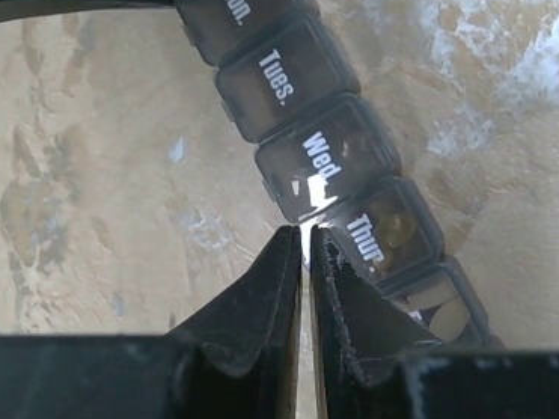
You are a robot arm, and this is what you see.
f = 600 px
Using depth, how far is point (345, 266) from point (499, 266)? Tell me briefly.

Around 9.0 centimetres.

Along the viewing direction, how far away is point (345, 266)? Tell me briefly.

11.5 centimetres, roughly.

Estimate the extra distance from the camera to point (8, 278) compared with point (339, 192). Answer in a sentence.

Depth difference is 8.8 centimetres.

